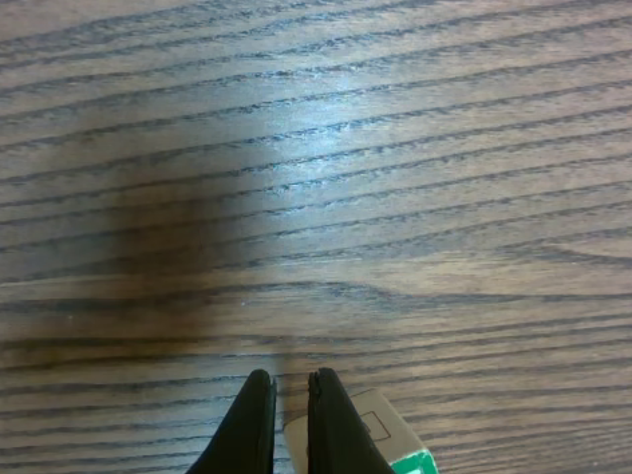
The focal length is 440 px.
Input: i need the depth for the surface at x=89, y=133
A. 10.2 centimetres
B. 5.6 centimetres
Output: A.
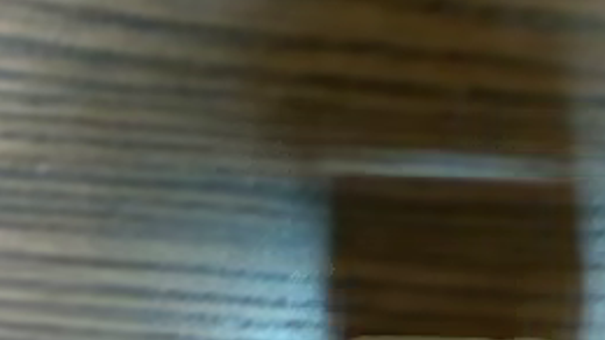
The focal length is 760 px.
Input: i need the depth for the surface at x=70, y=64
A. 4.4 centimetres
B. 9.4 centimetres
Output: B.
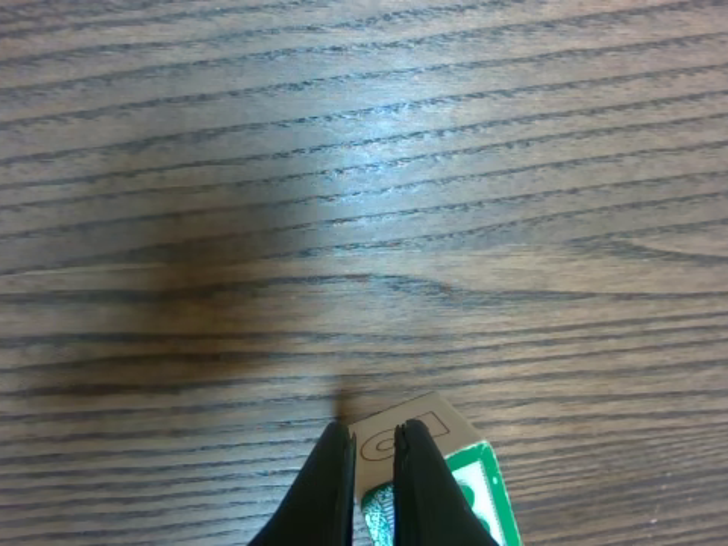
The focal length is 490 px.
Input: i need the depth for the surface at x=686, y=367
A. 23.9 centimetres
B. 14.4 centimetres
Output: B.
